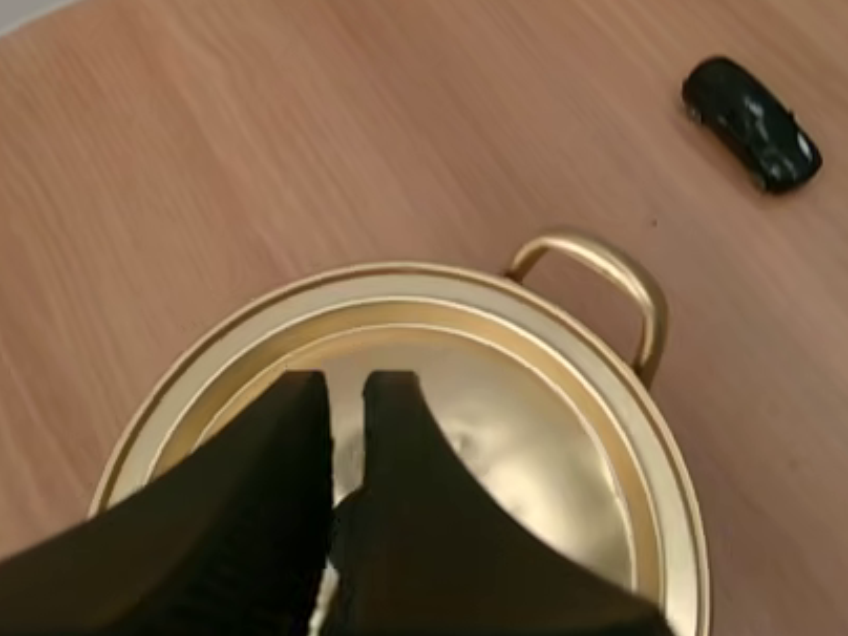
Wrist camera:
Question: Is the strip of image to the left of the black toy car wider than the strip to its right?
Answer: yes

Question: After spinning the image a half circle, would the black toy car lie right or left of centre?
Answer: left

Question: With a gradient filter shading the lower part of the frame, which of the black toy car or the lid receives heavier shading?
Answer: the lid

Question: Measuring in pixels up from the bottom edge of the photo, is the lid at a greater height than the black toy car?
Answer: no

